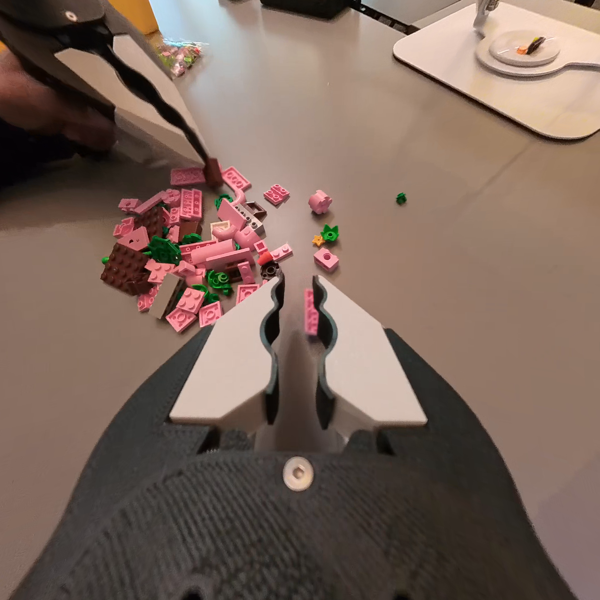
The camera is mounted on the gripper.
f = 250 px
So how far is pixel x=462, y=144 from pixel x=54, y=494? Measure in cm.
39 cm
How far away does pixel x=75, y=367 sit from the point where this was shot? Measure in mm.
173 mm
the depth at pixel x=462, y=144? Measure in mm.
225 mm
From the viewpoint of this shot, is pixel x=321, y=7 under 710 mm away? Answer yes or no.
Yes
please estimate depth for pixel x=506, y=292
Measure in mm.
166 mm
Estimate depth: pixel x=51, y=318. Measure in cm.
19 cm
